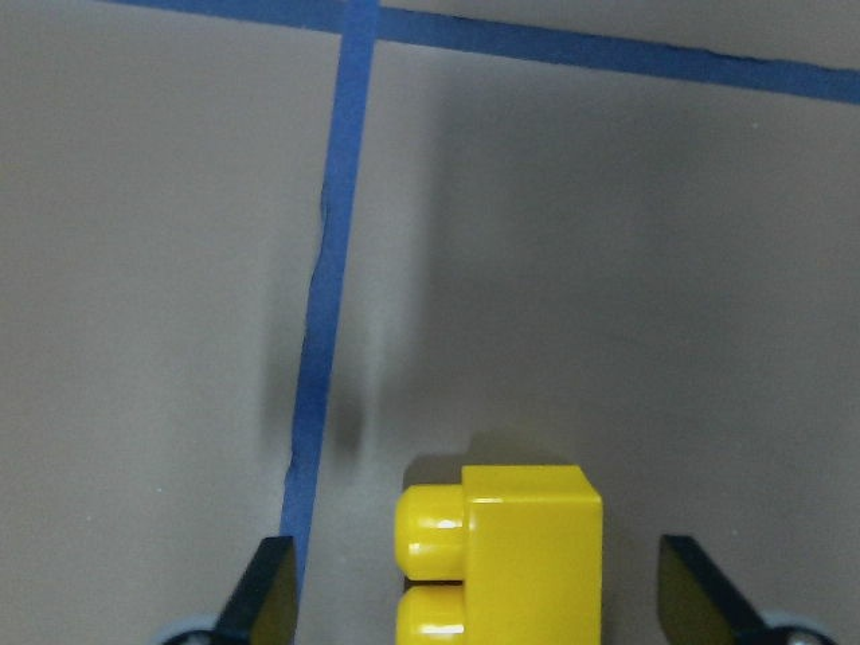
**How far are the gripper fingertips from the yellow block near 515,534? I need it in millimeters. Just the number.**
14

